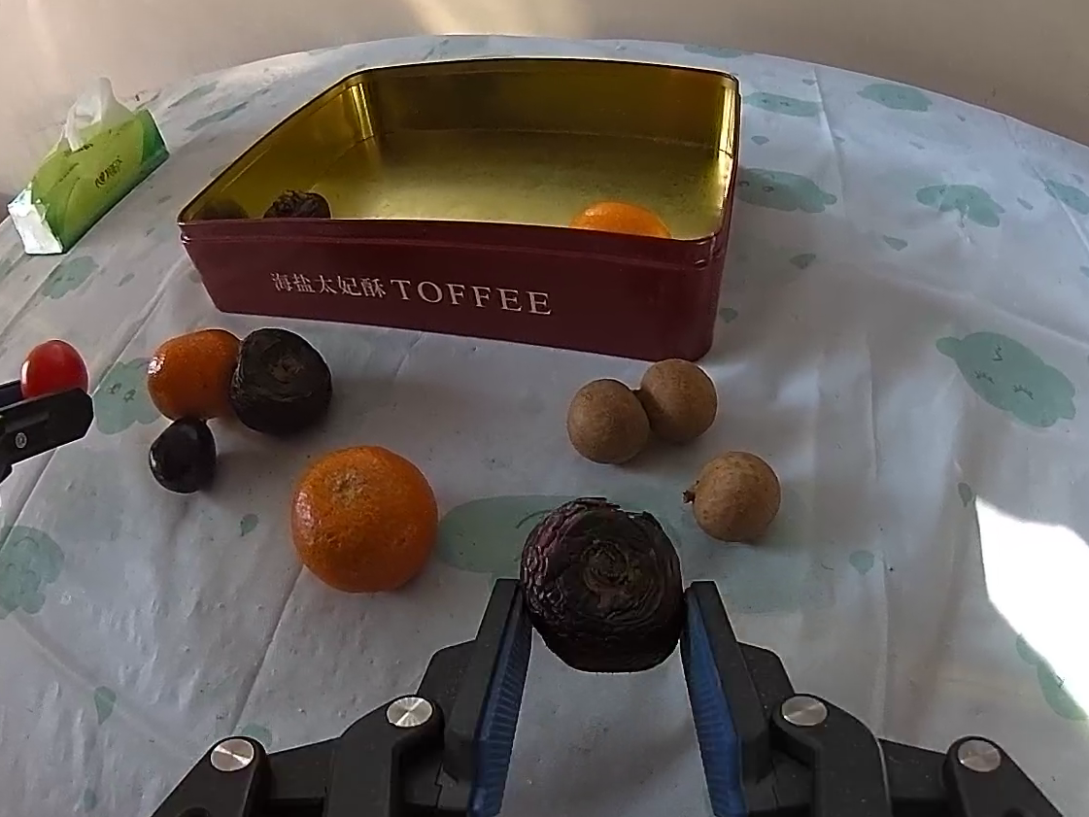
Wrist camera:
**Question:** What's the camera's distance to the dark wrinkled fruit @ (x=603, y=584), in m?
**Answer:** I'd estimate 0.110 m.

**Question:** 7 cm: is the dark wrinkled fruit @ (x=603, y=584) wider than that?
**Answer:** nope

